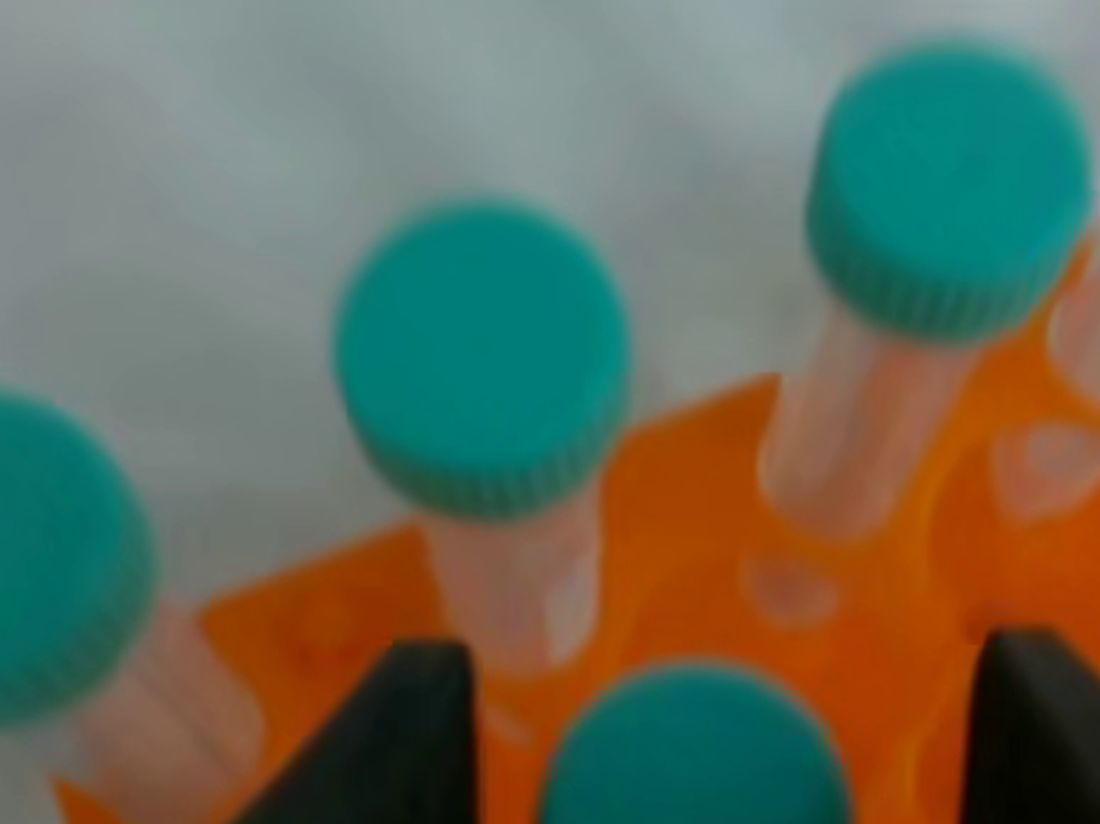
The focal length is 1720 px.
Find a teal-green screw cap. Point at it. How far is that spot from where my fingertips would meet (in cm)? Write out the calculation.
Where the fingertips would meet: at (728, 757), depth ≈ 12.4 cm
Teal-green screw cap: at (484, 353), depth ≈ 13.9 cm
Forward = object depth - fingertip depth = 13.9 - 12.4 = 1.5 cm
Right of the fingertips ≈ -1.9 cm
Down from the fingertips ≈ -2.9 cm
Total distance = √(forward² + right² + down²) = √(1.5² + (-1.9)² + (-2.9)²) = 3.8 cm
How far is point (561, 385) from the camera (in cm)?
13.8
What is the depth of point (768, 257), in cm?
28.7
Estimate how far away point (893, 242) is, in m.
0.146
